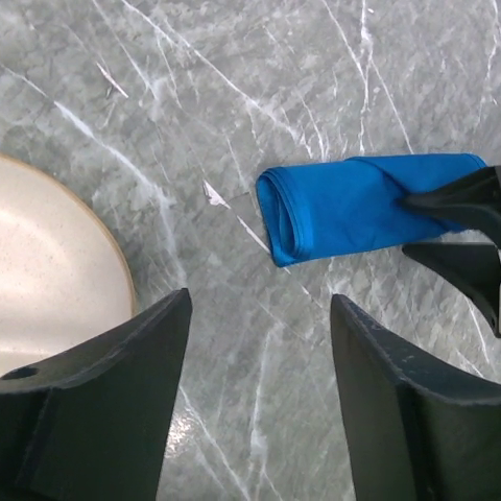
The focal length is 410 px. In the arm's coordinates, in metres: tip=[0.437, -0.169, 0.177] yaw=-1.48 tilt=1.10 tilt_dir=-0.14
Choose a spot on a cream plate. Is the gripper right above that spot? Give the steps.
Cream plate: pixel (16, 261)
Going straight down, the gripper lands at: (177, 311)
Offset right in the picture ~ -0.100 m
Offset up in the picture ~ 0.026 m
Picture right, in the arm's axes = (cos(yaw), sin(yaw)) = (cos(-1.48), sin(-1.48)) = (0.091, -0.996)
Picture up, in the arm's axes = (-sin(yaw), cos(yaw)) = (0.996, 0.091)
Move = offset right * picture right + offset up * picture up = -0.100 * (0.091, -0.996) + 0.026 * (0.996, 0.091) = (0.017, 0.102) m
Goal = tip + move = (0.437, -0.169) + (0.017, 0.102) = (0.454, -0.067) m
Length of the move = sqrt(0.017**2 + 0.102**2) = 0.103 m
Lined up (within 0.02 m)? 0.103 >= 0.02, so no
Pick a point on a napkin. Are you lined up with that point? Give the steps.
Napkin: pixel (344, 204)
Going straight down, the gripper lands at: (177, 311)
Offset right in the picture ~ 0.122 m
Offset up in the picture ~ 0.087 m
Picture right, in the arm's axes = (cos(yaw), sin(yaw)) = (cos(-1.48), sin(-1.48)) = (0.091, -0.996)
Picture up, in the arm's axes = (-sin(yaw), cos(yaw)) = (0.996, 0.091)
Move = offset right * picture right + offset up * picture up = 0.122 * (0.091, -0.996) + 0.087 * (0.996, 0.091) = (0.098, -0.114) m
Goal = tip + move = (0.437, -0.169) + (0.098, -0.114) = (0.535, -0.283) m
Length of the move = sqrt(0.098**2 + (-0.114)**2) = 0.150 m
Lined up (within 0.02 m)? 0.150 >= 0.02, so no
